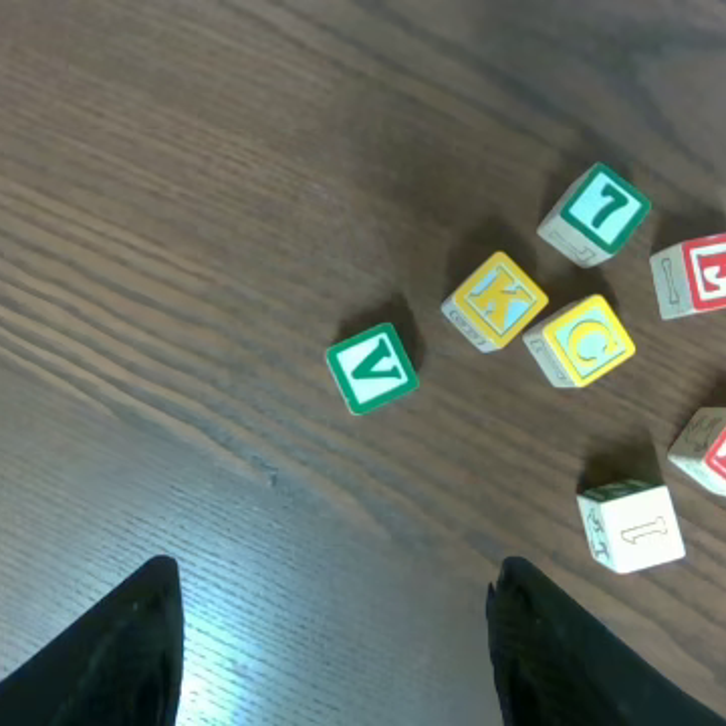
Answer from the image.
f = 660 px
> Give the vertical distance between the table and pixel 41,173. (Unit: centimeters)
0.0 cm
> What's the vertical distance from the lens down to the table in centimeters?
29.9 cm
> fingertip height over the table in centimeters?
20.3 cm
